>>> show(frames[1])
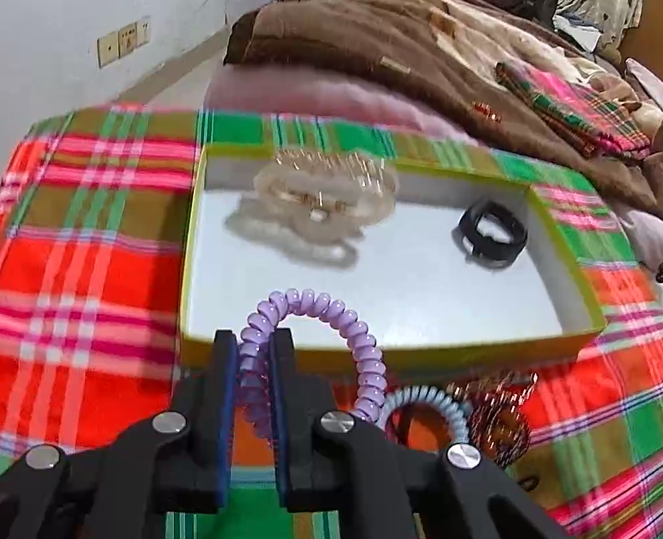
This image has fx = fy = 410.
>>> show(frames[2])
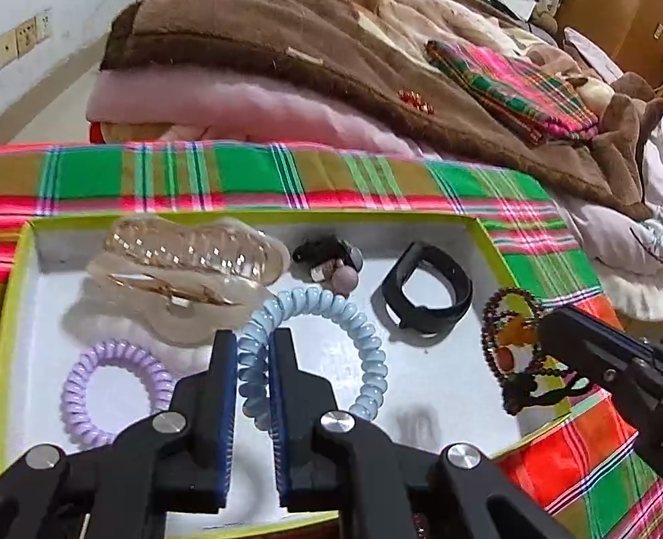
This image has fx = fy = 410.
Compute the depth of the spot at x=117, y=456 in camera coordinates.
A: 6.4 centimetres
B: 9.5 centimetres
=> A
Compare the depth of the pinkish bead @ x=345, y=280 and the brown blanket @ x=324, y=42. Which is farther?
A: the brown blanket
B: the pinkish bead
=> A
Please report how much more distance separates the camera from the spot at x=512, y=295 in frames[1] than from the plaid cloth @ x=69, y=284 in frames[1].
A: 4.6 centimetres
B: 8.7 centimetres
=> B
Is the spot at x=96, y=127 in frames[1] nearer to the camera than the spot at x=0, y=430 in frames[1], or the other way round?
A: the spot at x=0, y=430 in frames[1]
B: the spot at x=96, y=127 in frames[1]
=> A
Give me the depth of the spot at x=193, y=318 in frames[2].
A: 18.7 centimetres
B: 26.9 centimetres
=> A
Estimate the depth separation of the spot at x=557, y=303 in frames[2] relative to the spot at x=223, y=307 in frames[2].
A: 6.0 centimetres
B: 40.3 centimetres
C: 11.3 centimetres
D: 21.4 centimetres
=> C
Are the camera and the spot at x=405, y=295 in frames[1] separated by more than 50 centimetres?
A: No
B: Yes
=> A
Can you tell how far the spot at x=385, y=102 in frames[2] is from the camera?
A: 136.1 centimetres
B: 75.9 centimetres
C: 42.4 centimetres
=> C
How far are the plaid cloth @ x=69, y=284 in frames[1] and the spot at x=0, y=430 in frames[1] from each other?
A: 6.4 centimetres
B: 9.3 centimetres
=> B
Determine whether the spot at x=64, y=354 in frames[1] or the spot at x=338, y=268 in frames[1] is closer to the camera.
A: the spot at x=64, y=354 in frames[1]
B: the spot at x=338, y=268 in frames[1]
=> A
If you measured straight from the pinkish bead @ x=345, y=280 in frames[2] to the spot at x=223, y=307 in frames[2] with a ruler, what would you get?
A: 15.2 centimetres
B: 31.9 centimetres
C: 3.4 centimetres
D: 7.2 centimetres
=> D
